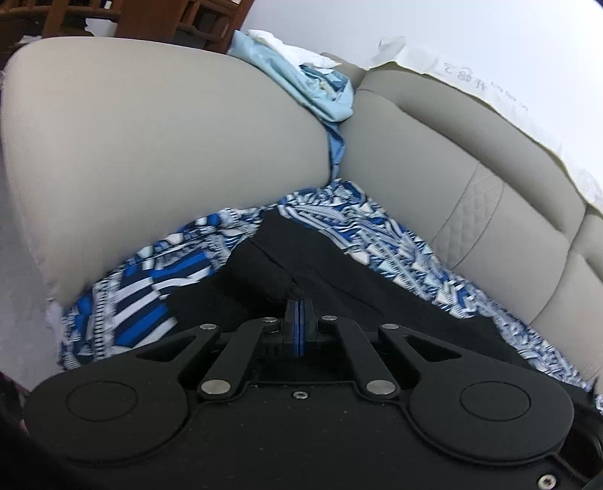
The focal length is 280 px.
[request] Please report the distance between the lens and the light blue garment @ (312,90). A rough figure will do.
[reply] 50 cm
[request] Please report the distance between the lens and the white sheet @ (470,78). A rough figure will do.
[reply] 48 cm
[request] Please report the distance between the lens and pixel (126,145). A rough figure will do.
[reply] 19 cm
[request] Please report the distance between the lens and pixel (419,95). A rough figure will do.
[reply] 52 cm
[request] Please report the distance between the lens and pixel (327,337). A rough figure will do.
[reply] 10 cm
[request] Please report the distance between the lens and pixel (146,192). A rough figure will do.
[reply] 21 cm
